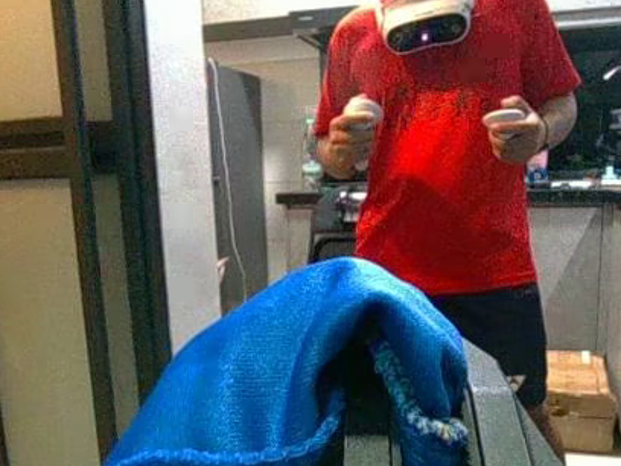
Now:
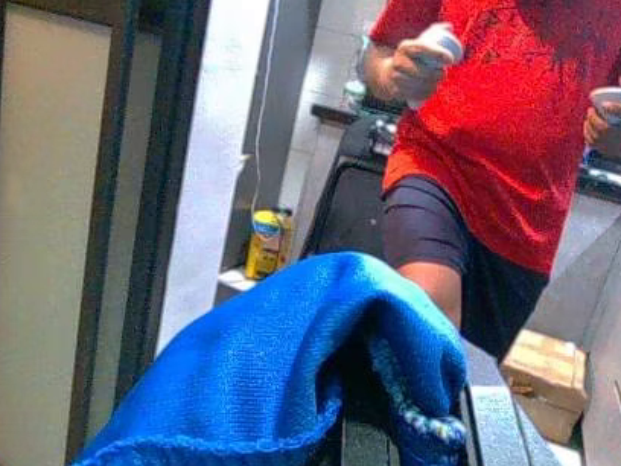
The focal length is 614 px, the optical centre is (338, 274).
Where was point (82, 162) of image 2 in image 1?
[69, 306]
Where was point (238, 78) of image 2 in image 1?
[196, 190]
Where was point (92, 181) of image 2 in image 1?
[82, 322]
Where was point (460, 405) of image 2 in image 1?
on the gripper
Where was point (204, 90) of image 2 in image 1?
[167, 210]
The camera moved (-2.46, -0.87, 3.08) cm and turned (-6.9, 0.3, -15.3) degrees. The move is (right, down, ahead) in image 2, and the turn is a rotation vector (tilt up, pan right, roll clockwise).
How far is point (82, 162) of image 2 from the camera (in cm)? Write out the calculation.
Same point in image 1: (69, 306)
Lens distortion: small
Corrected for the turn = (69, 306) rotated by (6.9, -0.3, 15.3) degrees = (74, 159)
Shift in x = 74 - 82 = -8 px, too small to triangulate
Depth ≈ 93.2 cm
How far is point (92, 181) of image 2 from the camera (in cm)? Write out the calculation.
Same point in image 1: (82, 322)
Lens distortion: small
Corrected for the turn = (82, 322) rotated by (6.9, -0.3, 15.3) degrees = (83, 179)
Shift in x = 83 - 92 = -9 px, too small to triangulate
Depth ≈ 92.9 cm
